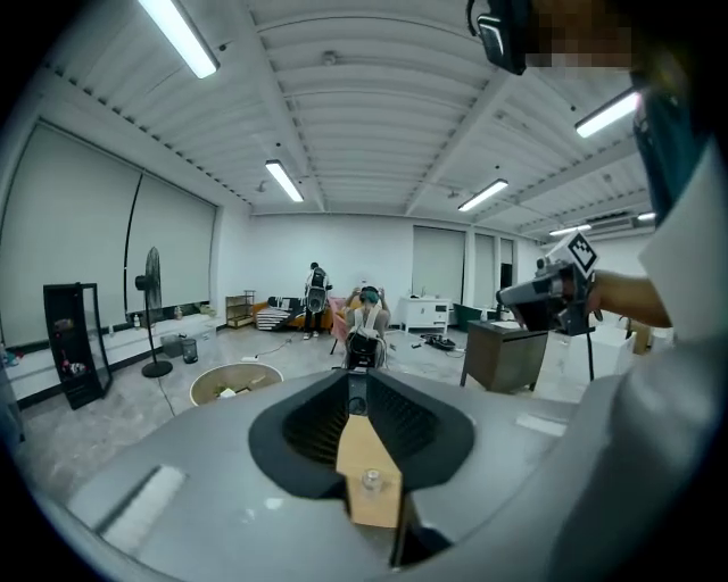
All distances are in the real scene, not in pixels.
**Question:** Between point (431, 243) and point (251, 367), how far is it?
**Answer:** 449.8 centimeters

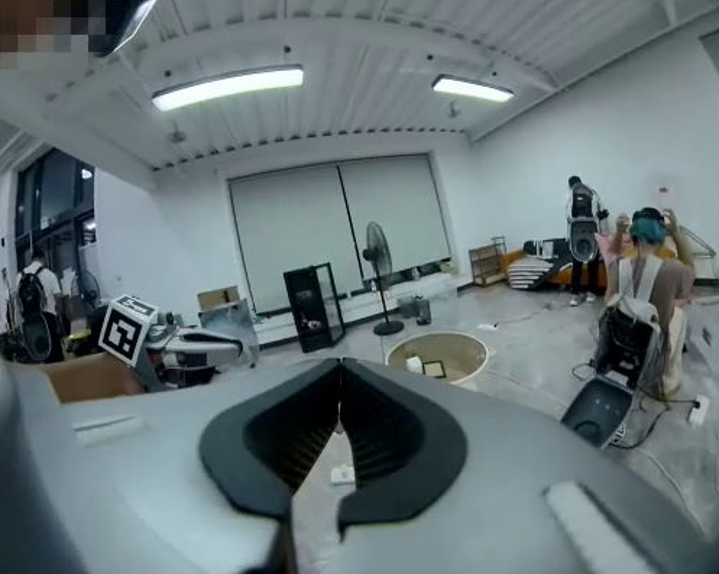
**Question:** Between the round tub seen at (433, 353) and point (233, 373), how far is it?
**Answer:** 234.5 centimeters

